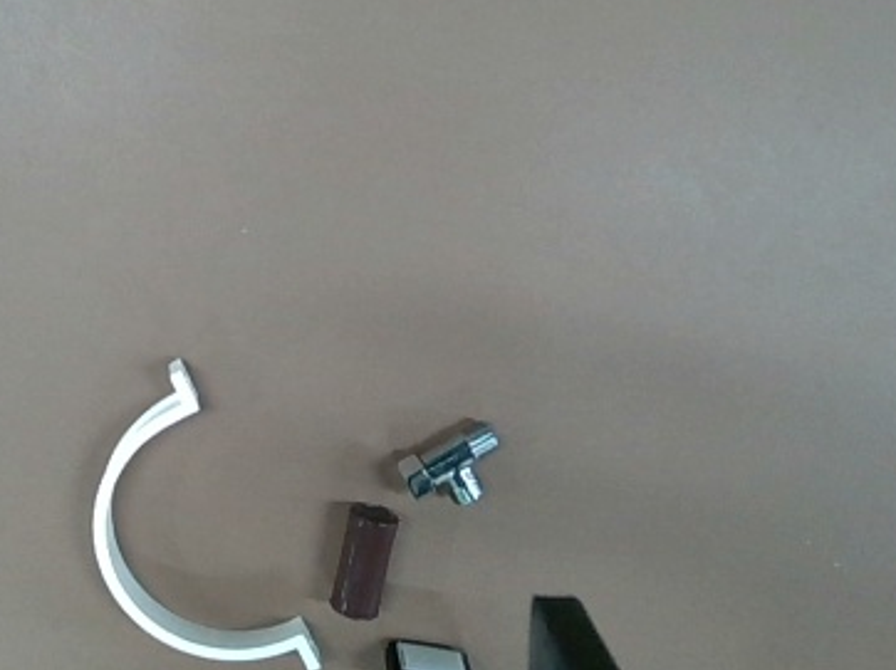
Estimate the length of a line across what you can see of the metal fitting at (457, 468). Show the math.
Real span ≈ 5.6 cm
Edges: (412, 492), (495, 448)
Span in pixels = √((495 - 412)² + (492 - 448)²) = 94 px
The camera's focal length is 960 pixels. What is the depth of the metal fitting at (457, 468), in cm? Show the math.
Depth = focal length · real span / span in pixels = 960 · 5.6 / 94 = 57.2 cm
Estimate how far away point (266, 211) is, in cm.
54.3
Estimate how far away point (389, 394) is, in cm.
56.3
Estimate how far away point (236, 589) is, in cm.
57.3
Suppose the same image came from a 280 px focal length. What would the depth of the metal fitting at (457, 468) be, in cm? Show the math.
Depth = focal length · real span / span in pixels = 280 · 5.6 / 94 = 16.7 cm
